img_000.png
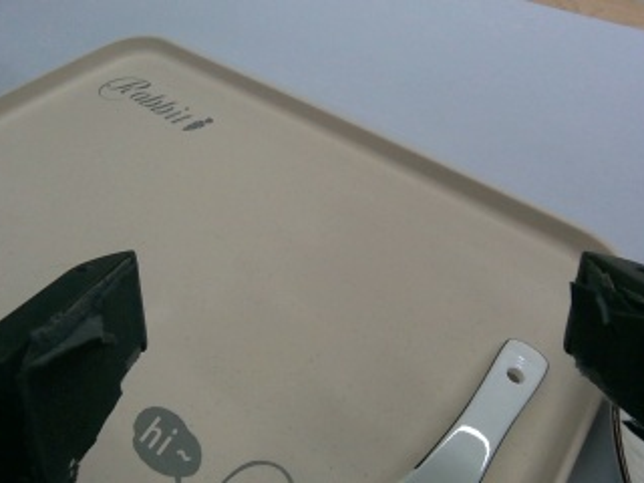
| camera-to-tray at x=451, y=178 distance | 231 mm. |
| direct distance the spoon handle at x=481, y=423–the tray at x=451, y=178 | 123 mm. |
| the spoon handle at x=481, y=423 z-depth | 161 mm. |
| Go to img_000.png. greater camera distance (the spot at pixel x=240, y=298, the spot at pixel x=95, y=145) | The spot at pixel x=95, y=145. |
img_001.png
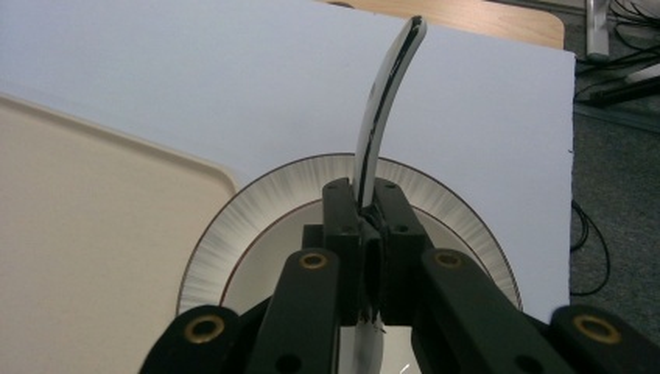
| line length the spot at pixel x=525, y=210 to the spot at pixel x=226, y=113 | 247 mm. |
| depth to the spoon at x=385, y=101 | 92 mm. |
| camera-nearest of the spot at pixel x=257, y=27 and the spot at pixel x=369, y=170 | The spot at pixel x=369, y=170. |
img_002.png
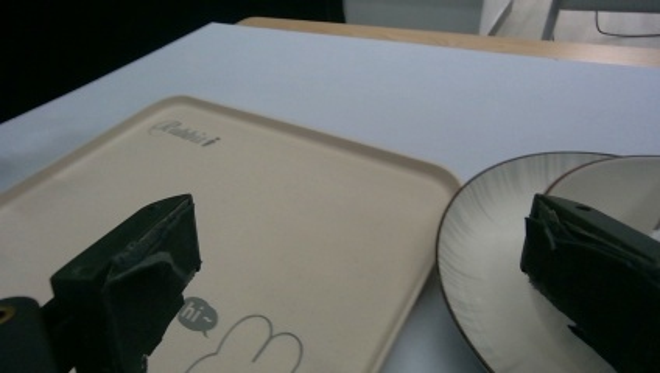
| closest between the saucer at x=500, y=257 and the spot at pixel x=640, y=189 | The spot at pixel x=640, y=189. |
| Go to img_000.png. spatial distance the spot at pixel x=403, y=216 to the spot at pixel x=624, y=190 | 121 mm. |
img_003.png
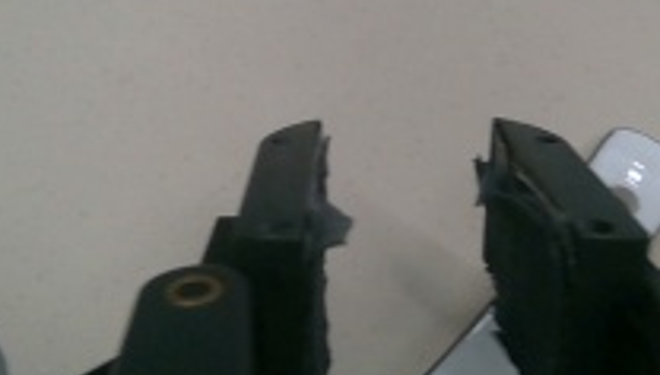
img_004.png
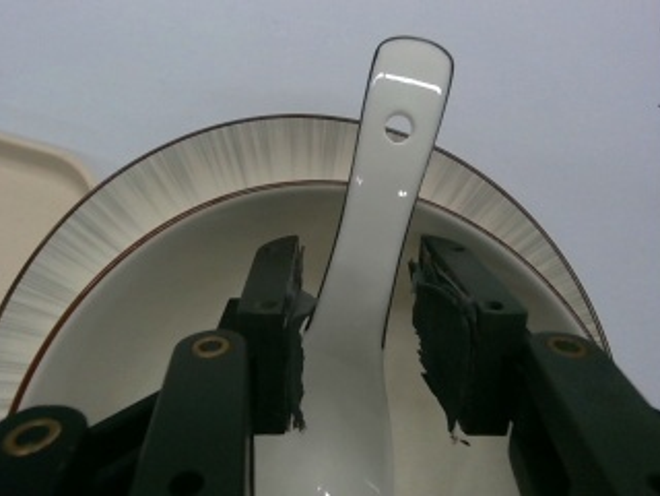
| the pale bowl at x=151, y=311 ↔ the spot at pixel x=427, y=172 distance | 106 mm. |
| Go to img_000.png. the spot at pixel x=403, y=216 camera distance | 225 mm. |
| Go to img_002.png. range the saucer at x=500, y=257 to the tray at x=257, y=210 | 175 mm. |
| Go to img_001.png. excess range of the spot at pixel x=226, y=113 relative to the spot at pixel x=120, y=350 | 97 mm. |
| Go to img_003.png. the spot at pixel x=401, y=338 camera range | 130 mm. |
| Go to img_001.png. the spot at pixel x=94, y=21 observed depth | 361 mm. |
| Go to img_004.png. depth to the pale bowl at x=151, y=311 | 100 mm. |
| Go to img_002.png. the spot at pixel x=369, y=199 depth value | 261 mm. |
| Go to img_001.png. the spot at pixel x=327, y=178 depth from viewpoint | 228 mm. |
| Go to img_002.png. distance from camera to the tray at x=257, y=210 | 270 mm. |
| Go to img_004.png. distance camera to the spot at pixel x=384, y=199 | 95 mm. |
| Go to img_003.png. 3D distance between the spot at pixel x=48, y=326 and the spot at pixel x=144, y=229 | 25 mm. |
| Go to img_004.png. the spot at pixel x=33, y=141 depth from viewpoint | 177 mm. |
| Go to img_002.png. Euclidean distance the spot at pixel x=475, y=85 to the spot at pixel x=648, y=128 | 148 mm. |
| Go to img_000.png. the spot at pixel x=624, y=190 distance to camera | 235 mm. |
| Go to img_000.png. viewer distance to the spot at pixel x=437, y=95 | 294 mm. |
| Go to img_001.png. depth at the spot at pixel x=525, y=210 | 241 mm. |
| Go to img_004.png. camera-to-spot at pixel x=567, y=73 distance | 224 mm. |
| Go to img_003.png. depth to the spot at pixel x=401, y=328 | 130 mm. |
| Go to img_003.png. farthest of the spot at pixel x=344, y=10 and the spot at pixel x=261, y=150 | The spot at pixel x=344, y=10. |
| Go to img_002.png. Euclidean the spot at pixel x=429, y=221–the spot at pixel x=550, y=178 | 86 mm. |
